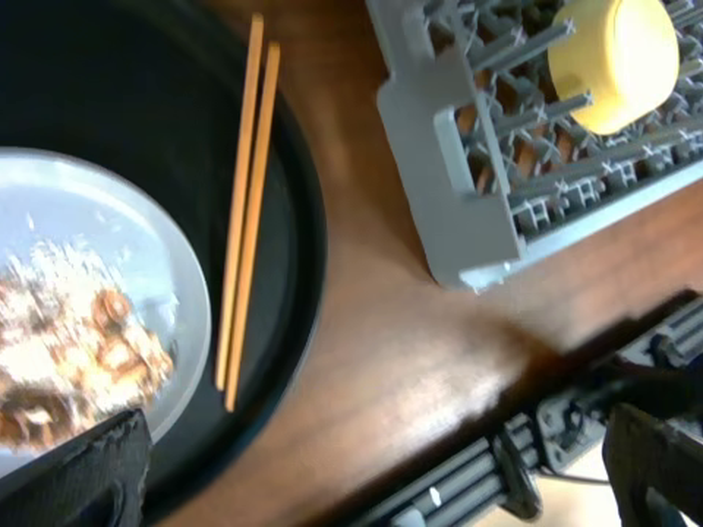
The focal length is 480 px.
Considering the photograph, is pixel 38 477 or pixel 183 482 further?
pixel 183 482

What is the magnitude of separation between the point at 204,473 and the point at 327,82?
11.14 inches

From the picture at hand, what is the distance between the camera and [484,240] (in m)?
0.33

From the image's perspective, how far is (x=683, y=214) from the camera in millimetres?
534

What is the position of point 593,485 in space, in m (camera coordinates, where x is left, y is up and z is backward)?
(-0.233, -0.213, -0.438)

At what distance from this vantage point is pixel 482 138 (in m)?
0.32

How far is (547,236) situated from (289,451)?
0.903ft

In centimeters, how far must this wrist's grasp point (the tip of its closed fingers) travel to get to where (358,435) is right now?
28.7

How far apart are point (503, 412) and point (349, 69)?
32.1cm

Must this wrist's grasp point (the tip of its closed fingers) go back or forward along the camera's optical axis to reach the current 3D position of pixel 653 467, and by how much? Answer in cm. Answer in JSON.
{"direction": "back", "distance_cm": 1.9}

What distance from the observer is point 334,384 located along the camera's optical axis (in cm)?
35.8

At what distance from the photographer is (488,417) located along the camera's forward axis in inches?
16.37

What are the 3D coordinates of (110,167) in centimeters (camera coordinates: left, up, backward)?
(14.6, 5.8, -29.7)

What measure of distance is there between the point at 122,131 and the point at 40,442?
0.602ft

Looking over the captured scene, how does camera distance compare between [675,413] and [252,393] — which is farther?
[675,413]

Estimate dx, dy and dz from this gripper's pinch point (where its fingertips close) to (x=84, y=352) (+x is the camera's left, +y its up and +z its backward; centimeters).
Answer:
(15.6, -1.6, -18.3)

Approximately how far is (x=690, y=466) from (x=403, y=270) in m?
0.32

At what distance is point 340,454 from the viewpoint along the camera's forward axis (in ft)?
1.18

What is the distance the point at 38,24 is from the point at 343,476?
35.4 centimetres

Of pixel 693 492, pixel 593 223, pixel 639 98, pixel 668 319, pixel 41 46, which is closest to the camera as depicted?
pixel 693 492

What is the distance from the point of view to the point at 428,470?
38.9cm

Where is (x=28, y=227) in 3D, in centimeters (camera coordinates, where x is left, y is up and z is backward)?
(17.9, 2.0, -27.4)

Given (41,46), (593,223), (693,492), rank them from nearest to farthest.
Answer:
(693,492) < (41,46) < (593,223)

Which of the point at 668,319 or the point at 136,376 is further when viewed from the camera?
the point at 668,319

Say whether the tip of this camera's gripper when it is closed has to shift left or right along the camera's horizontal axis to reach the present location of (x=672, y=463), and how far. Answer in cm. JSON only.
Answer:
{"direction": "right", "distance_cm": 4.5}

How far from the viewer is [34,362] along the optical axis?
0.874 feet

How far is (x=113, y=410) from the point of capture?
284 millimetres
